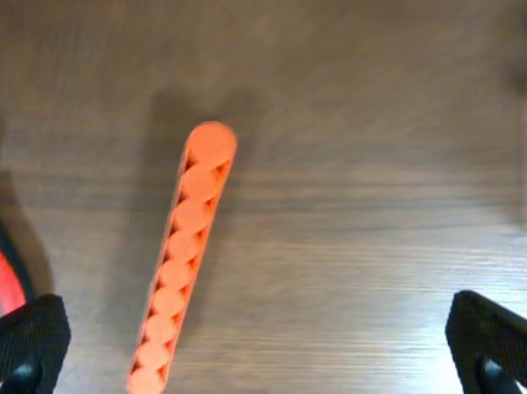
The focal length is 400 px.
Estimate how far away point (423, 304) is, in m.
0.198
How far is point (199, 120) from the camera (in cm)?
18.2
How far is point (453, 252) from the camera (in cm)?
19.6
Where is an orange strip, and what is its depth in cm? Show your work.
Position in the image: (212, 145)
Opposite edges: (160, 254), (199, 264)
Size in the image = √((199 − 160)² + (264 − 254)²) = 40 px
True size ≈ 1.7 cm
Distance from the camera = focal length × true size ÷ size in the image = 400 × 1.7 ÷ 40 = 17.0 cm
